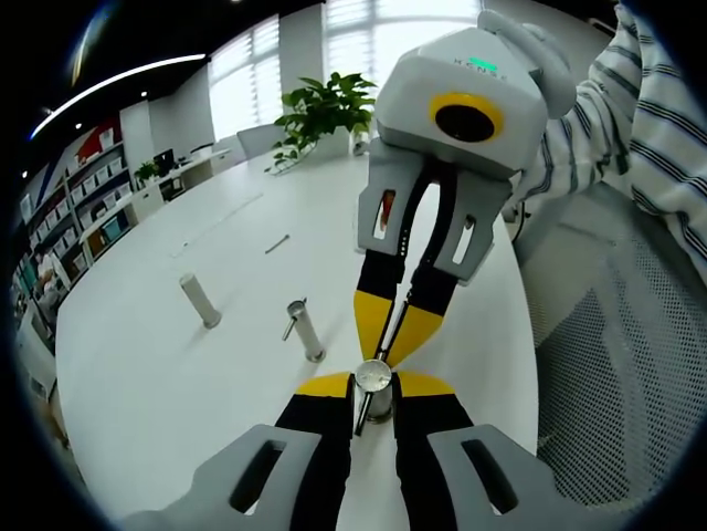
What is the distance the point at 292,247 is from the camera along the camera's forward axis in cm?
33.3

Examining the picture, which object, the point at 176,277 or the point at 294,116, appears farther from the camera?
the point at 294,116

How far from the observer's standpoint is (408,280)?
0.266 m

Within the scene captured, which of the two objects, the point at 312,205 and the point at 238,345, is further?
the point at 312,205

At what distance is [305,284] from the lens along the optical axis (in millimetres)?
267

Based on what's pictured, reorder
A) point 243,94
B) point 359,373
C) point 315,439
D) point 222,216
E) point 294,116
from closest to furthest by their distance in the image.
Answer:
point 315,439, point 359,373, point 222,216, point 294,116, point 243,94

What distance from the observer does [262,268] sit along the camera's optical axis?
296 mm

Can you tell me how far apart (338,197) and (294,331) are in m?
0.339

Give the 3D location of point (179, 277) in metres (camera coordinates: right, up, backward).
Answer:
(-0.309, -0.009, -0.289)

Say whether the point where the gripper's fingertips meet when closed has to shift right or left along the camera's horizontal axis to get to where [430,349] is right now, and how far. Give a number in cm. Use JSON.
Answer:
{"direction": "right", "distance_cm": 5.0}

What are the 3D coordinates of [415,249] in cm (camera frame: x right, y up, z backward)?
(6.3, 3.0, -31.5)

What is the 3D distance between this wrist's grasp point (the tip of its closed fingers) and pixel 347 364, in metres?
0.077

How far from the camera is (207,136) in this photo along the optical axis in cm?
302.3

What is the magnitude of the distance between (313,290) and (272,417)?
0.481ft

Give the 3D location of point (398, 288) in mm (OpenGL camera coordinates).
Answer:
(31, -19, -257)

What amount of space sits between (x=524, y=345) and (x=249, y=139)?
1.542 meters

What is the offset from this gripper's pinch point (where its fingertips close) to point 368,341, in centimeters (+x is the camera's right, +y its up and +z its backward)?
(-0.4, 1.9, -1.2)

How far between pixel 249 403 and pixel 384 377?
0.410 feet

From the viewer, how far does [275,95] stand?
2.305 m

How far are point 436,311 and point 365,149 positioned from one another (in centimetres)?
86.9

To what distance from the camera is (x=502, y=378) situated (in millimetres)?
163

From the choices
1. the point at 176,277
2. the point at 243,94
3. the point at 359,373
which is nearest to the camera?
the point at 359,373

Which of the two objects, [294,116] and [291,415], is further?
[294,116]

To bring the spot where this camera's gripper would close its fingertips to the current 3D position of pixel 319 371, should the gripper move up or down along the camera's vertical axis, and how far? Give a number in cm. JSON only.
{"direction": "down", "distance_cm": 2.5}

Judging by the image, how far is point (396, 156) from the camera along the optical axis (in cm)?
11.2

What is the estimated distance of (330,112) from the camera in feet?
2.345

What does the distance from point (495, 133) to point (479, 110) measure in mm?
13
